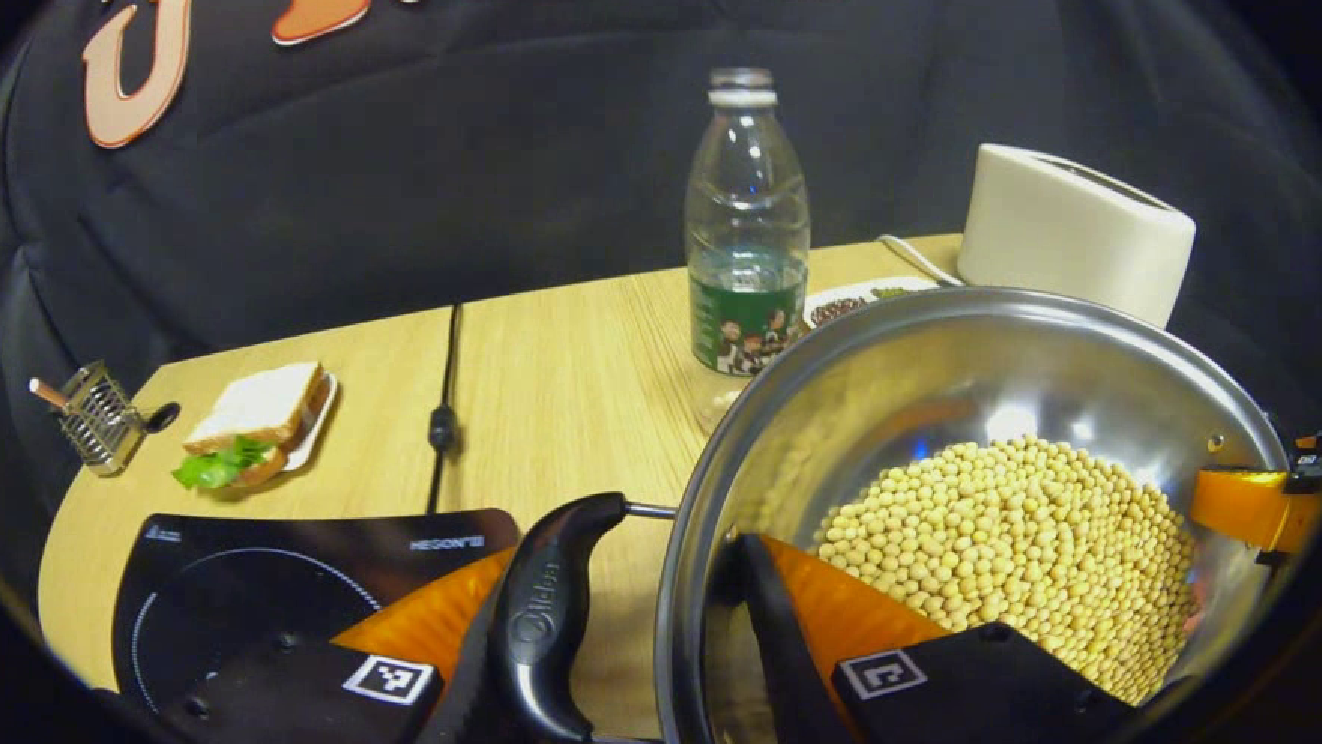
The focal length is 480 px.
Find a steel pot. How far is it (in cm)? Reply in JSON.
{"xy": [992, 359], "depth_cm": 17.0}
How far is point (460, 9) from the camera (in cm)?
32.3
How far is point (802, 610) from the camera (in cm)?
8.8
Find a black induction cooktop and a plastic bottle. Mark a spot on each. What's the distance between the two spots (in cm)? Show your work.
Black induction cooktop: at (269, 585), depth ≈ 14.6 cm
Plastic bottle: at (745, 241), depth ≈ 20.3 cm
Offset in the image plane ≈ 28.2 cm
Depth offset = 20.3 − 14.6 = 5.7 cm
Distance = √(offset in the image plane² + depth offset²) = √(28.2² + 5.7²) = 28.8 cm
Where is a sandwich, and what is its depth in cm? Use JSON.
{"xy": [262, 423], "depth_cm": 26.0}
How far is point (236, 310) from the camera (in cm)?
47.6
